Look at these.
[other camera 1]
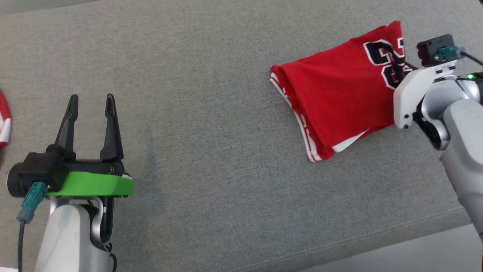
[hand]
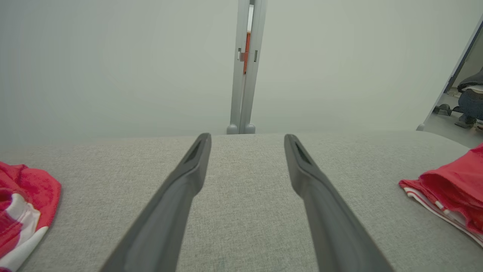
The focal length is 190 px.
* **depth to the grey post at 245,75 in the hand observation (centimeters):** 61.3
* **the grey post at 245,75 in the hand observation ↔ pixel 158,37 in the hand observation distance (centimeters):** 27.7
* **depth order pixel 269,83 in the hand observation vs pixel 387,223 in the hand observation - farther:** pixel 269,83 in the hand observation
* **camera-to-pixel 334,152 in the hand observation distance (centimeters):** 33.8
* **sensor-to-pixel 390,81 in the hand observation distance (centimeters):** 74.9
